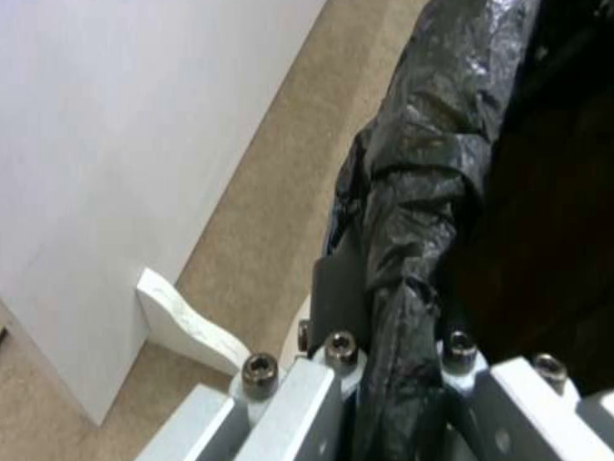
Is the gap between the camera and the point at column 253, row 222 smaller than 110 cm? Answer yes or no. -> yes
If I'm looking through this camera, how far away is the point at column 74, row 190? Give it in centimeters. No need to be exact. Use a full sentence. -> The camera's distance to the point at column 74, row 190 comes out to 35 cm.
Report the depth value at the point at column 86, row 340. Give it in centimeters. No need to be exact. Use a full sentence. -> The point at column 86, row 340 sits 42 cm from the camera.
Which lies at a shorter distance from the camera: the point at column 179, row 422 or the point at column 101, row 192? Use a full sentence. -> Weighing the point at column 179, row 422 against the point at column 101, row 192 for camera distance, the nearer is the point at column 179, row 422.
